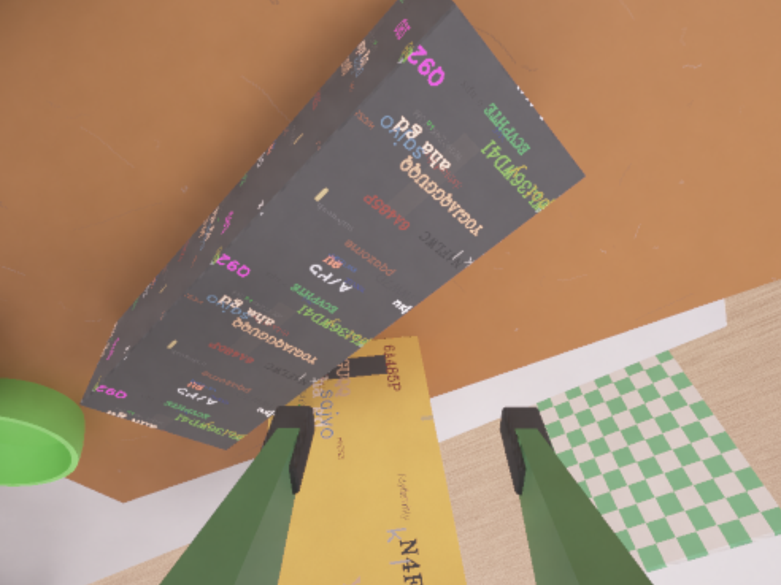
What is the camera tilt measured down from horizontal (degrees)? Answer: 47
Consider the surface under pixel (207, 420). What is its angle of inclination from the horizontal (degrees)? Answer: 0
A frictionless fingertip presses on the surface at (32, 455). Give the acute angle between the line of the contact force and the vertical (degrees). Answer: 75
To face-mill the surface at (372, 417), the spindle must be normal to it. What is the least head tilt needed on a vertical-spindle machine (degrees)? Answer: 90
